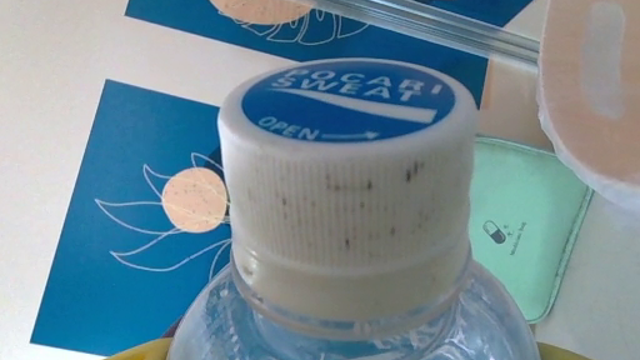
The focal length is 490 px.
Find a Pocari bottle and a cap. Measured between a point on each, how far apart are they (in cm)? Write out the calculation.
Pocari bottle: at (354, 359), depth ≈ 7.2 cm
Cap: at (348, 153), depth ≈ 6.3 cm
Difference across the image ≈ 2.9 cm
Depth difference = 7.2 − 6.3 = 0.9 cm
Straight-line distance = √(difference across the image² + depth difference²) = √(2.9² + 0.9²) = 3.0 cm
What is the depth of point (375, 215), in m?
0.07
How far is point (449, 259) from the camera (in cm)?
7.6
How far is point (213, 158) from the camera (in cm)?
78.8
